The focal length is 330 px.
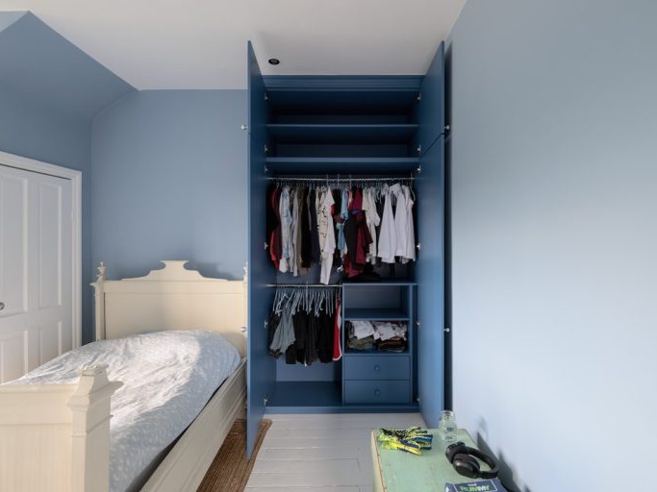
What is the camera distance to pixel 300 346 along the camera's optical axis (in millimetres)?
2537

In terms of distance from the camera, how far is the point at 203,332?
2424 mm

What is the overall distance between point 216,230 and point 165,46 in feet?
4.35

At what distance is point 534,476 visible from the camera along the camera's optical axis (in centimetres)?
107

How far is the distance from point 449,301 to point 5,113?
302 cm

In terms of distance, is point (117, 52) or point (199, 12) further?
point (117, 52)

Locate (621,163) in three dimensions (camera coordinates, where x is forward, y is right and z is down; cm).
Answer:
(72, 68, -19)

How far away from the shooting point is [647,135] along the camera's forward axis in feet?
2.16

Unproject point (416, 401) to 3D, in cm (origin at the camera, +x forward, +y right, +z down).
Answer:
(252, 69, 122)

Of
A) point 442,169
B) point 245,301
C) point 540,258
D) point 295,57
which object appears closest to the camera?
point 540,258

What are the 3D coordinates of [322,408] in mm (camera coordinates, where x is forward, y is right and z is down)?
(2467, -38, 1232)

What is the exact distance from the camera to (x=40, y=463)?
103 cm

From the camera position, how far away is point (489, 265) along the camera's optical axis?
141cm

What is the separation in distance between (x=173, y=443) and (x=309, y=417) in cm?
109

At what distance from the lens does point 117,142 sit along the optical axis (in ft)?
9.31

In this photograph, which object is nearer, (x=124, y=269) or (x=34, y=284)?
(x=34, y=284)

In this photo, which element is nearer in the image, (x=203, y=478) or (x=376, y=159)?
(x=203, y=478)

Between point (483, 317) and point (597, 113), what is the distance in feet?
3.13

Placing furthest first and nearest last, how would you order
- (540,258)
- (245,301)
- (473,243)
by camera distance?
(245,301) → (473,243) → (540,258)

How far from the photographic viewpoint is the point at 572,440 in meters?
0.89

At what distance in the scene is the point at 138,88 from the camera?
9.12ft

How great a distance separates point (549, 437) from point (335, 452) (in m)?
1.43

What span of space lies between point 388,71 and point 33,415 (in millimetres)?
2603
